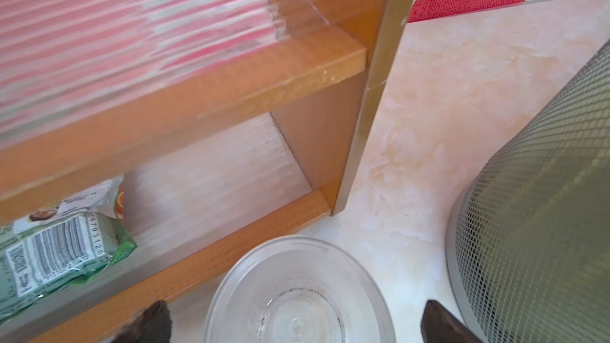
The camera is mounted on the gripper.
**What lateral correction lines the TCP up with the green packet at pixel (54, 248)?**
That's 6.1 inches left.

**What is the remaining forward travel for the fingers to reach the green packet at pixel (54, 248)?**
About 2.7 inches.

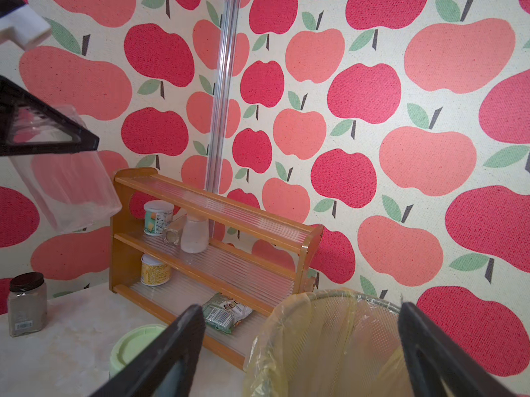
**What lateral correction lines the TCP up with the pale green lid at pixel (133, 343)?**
That's 10.0 inches left.

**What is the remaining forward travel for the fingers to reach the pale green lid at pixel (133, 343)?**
About 5.7 inches.

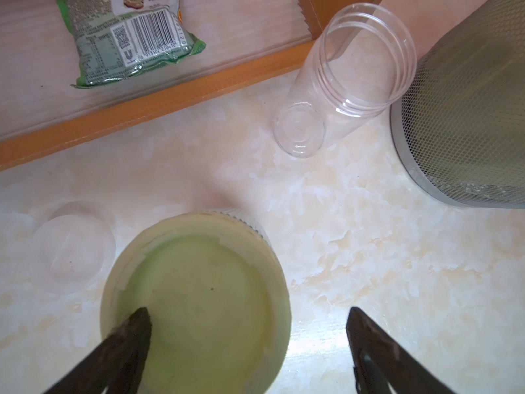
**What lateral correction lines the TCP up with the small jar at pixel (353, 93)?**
That's 2.5 inches right.

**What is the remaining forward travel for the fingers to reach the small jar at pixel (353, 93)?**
About 3.4 inches.

